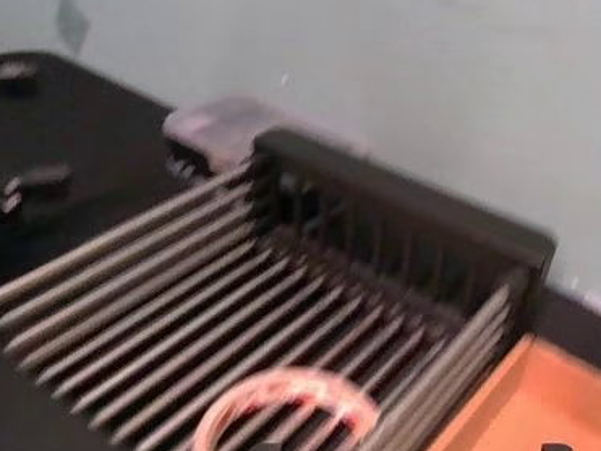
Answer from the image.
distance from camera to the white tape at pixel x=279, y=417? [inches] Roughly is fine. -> 14 in
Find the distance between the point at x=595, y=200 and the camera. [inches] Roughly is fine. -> 16 in
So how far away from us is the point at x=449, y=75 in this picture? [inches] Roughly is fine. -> 17 in
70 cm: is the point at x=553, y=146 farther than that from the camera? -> No
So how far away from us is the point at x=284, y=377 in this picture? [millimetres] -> 348 mm
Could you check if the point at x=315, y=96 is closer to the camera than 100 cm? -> Yes
